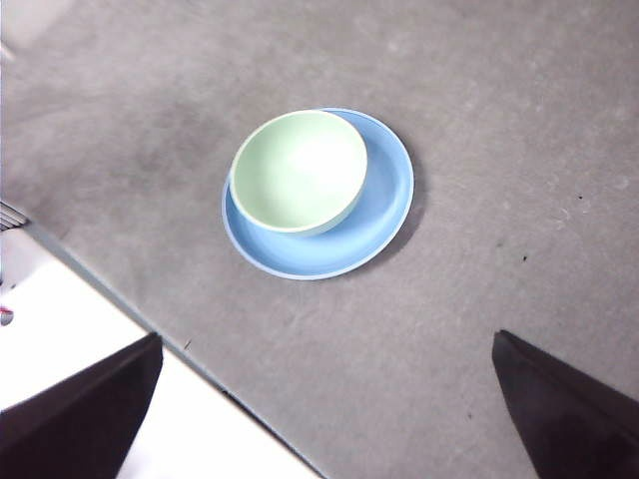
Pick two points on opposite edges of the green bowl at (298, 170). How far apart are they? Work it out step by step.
Actual size ≈ 13.0 cm
Opposite edges: (236, 155), (361, 186)
Size in the image = sqrt((361 - 236)^2 + (186 - 155)^2) = 129 px
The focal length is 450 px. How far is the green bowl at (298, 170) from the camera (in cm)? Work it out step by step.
Distance from the camera = focal length * actual size / size in the image = 450 * 13.0 / 129 = 45.3 cm
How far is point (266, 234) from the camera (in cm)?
47.1
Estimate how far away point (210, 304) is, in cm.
45.6
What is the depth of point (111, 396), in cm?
9.8
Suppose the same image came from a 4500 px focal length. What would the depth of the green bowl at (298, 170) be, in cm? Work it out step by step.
Distance from the camera = focal length * actual size / size in the image = 4500 * 13.0 / 129 = 453.5 cm
